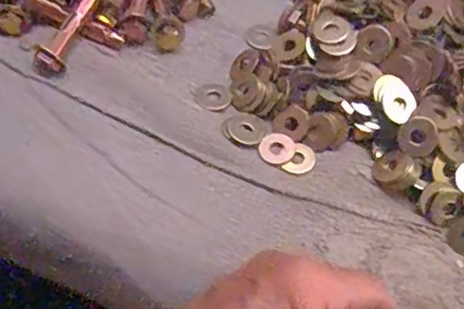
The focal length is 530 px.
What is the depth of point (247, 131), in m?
0.302
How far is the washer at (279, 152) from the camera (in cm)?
30.2
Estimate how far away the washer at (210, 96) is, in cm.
31.5
